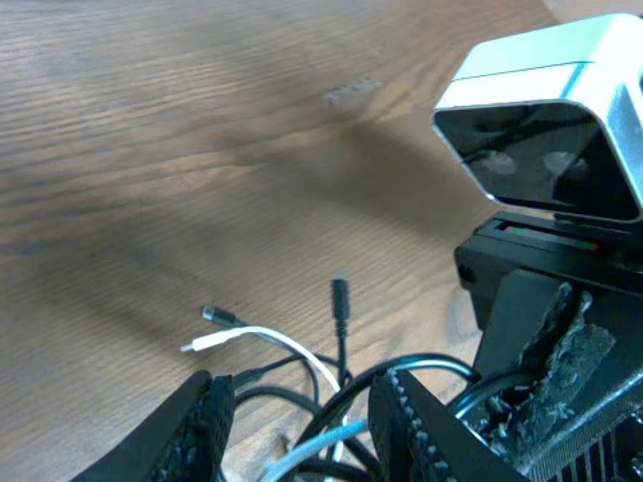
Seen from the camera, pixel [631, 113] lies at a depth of 0.084 m.
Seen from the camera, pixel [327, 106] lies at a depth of 0.435 m.
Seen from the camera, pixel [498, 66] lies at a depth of 0.097 m.
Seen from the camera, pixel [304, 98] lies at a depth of 0.425 m.
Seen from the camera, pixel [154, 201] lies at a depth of 0.321 m.
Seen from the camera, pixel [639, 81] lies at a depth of 0.082 m.
